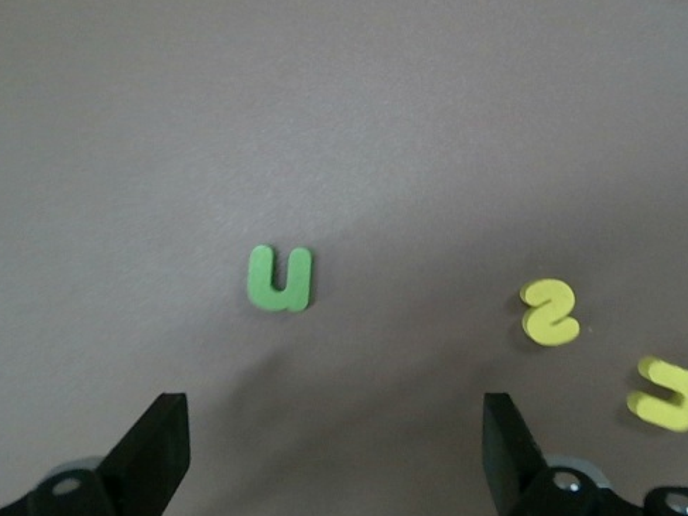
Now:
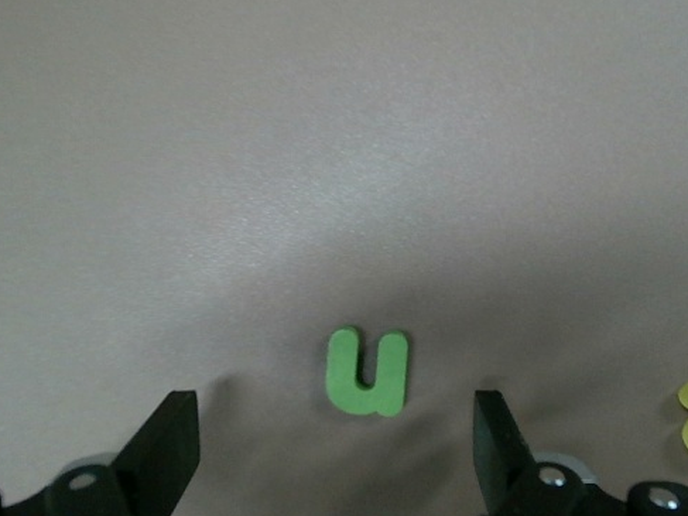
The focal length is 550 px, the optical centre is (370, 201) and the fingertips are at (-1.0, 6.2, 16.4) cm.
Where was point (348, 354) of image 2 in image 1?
[265, 265]
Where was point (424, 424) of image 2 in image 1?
[326, 321]
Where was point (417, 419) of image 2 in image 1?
[319, 316]
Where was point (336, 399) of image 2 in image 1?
[255, 299]
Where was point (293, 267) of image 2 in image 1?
[222, 199]
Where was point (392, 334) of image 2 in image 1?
[299, 249]
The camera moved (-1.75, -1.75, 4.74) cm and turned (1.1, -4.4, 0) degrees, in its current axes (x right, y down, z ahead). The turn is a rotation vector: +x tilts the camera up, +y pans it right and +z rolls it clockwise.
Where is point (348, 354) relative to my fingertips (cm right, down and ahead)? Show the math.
In image 1: (265, 265)
Lens distortion: small
Corrected for the turn = (265, 265) rotated by (-1.1, 4.4, 0) degrees = (308, 275)
Parallax in y = 275 - 354 = -79 px
Pixels from centre = 275 - 201 = 74 px
Depth = (focal length · move down - pixels from centre · move ahead) / parallax = (550 · (-1.75) - 74 · 4.74) / (-79) = (-962.5 - 350.76) / (-79) = -1313.26 / (-79) = 16.6 cm
Right of the camera = (x - centre x) · depth / focal length = (348 - 370) · 16.6 / 550 = -0.7 cm
Down from the camera = (y - centre y) · depth / focal length = (354 - 201) · 16.6 / 550 = 4.6 cm
Offset = (right, down, depth) - fingertips = (-0.7, 4.6, 16.6) - (-1.0, 6.2, 16.4) = (0.3, -1.6, 0.2) cm
Is that point where the fingertips would close? maybe
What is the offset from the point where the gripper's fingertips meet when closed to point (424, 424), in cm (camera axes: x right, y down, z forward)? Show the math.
In image 1: (326, 321)
Lens distortion: small
Corrected for the turn = (326, 321) rotated by (-1.1, 4.4, 0) degrees = (368, 332)
Parallax in y = 332 - 424 = -92 px
Pixels from centre = 332 - 201 = 131 px
Depth = (focal length · move down - pixels from centre · move ahead) / parallax = (550 · (-1.75) - 131 · 4.74) / (-92) = (-962.5 - 620.94) / (-92) = -1583.44 / (-92) = 17.2 cm
Right of the camera = (x - centre x) · depth / focal length = (424 - 370) · 17.2 / 550 = 1.7 cm
Down from the camera = (y - centre y) · depth / focal length = (424 - 201) · 17.2 / 550 = 7.0 cm
Offset = (right, down, depth) - fingertips = (1.7, 7.0, 17.2) - (-1.0, 6.2, 16.4) = (2.7, 0.8, 0.8) cm
Is that point where the fingertips would close? maybe
